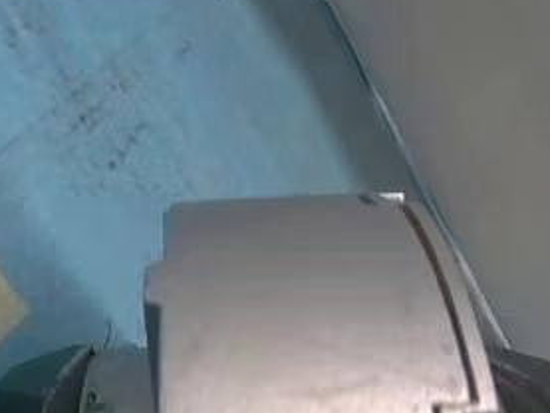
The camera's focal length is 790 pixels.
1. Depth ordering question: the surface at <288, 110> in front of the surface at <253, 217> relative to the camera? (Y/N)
N
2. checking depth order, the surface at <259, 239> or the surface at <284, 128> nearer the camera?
the surface at <259, 239>
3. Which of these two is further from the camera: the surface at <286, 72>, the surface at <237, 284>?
the surface at <286, 72>
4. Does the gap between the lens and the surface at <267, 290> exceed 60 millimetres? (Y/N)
Y
